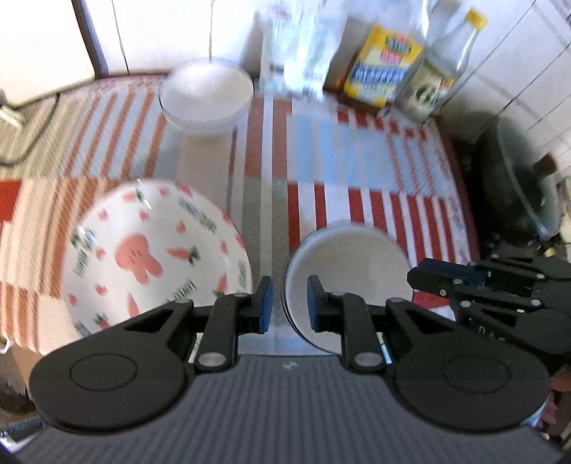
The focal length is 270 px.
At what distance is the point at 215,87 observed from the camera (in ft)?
1.06

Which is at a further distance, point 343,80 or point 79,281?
point 343,80

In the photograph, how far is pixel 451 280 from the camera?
6.33 inches

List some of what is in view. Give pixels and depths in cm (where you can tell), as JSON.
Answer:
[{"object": "white bowl", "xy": [205, 95], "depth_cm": 32.3}, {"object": "clear bottle", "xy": [439, 75]}, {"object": "yellow packet", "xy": [383, 68], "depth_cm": 30.8}]

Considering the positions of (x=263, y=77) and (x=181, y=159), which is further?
(x=263, y=77)

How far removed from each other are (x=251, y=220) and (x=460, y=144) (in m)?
0.53

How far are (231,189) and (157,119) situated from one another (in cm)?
16.2

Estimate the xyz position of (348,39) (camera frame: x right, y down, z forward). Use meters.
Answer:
(0.091, -0.273, 0.321)

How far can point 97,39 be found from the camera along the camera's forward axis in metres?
0.27

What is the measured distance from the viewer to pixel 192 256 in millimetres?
258

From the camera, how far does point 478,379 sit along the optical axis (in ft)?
0.14

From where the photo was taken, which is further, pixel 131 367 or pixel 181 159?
pixel 181 159

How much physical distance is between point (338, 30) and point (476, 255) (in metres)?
0.41

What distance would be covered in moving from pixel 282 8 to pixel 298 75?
107 mm

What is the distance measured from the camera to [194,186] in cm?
30.8

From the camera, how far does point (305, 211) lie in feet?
1.07

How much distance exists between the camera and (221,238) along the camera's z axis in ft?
0.83

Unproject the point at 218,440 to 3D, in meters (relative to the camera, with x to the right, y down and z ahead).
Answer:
(-0.013, 0.040, 0.035)
